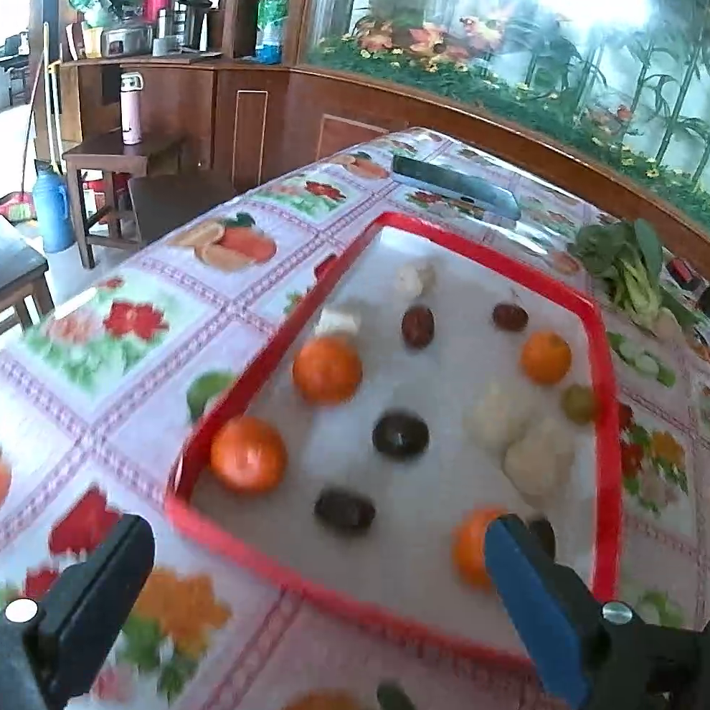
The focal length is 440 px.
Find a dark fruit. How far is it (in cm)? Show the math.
Position in the image: (401, 433)
Endpoints: (372, 435), (429, 435)
Size in the image = 429 - 372 = 57 px
Physical size: about 2.8 cm
Depth = focal length * physical size / size in the image = 440 * 2.8 / 57 = 21.6 cm
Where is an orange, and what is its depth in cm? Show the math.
Position in the image: (246, 459)
Endpoints: (246, 493), (250, 416)
Size in the image = sqrt((250 - 246)^2 + (493 - 416)^2) = 77 px
Physical size: about 3.3 cm
Depth = focal length * physical size / size in the image = 440 * 3.3 / 77 = 18.9 cm
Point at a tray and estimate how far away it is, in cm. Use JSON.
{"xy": [394, 576], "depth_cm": 17.8}
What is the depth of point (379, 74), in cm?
109.5
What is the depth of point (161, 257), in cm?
28.8
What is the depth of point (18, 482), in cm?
17.2
